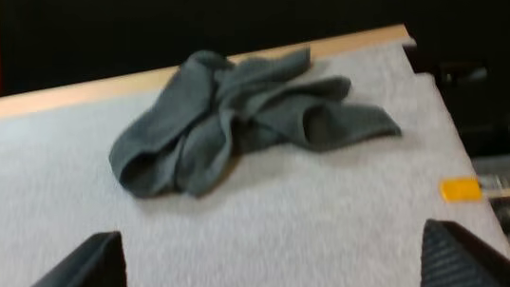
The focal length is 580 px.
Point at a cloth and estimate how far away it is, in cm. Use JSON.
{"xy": [220, 108], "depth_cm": 67.5}
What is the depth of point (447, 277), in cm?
10.5
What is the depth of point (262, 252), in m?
0.542
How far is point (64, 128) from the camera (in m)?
0.800
